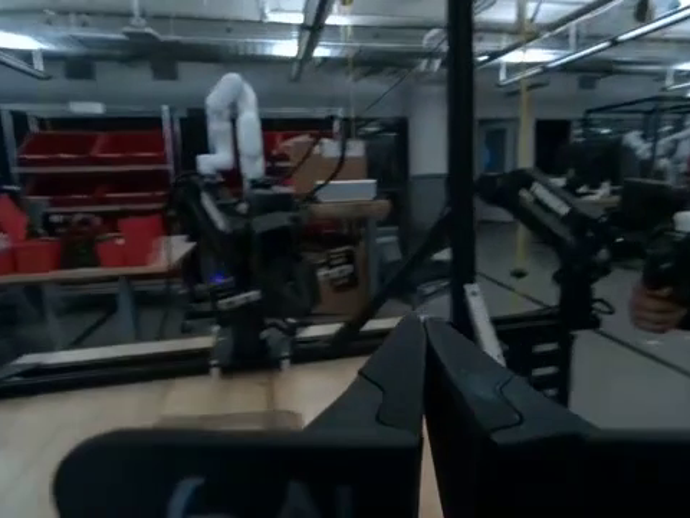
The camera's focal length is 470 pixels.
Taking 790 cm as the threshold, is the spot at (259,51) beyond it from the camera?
nope
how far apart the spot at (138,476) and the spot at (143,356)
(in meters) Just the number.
0.838
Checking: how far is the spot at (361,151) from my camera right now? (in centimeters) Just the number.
272.8
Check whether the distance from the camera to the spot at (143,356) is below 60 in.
yep
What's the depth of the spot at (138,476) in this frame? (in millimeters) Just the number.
35
